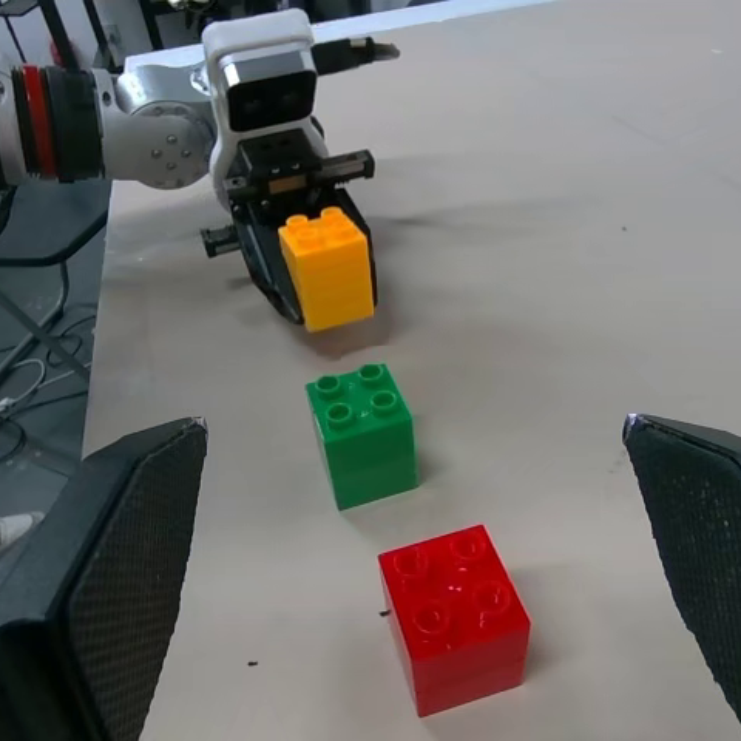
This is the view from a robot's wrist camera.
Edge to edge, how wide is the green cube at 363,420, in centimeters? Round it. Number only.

3

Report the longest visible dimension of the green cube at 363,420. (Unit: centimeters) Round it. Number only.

5

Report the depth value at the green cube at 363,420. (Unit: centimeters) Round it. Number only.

20

